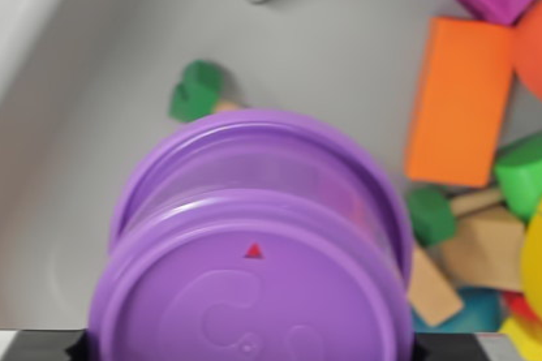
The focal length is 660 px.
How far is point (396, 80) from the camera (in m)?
0.384
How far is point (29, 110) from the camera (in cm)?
31.2
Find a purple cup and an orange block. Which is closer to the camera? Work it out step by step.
Purple cup: at (253, 334), depth ≈ 10.8 cm
Orange block: at (467, 69), depth ≈ 36.3 cm
Depths: 10.8 < 36.3
Closer to the camera: purple cup
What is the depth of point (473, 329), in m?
0.401
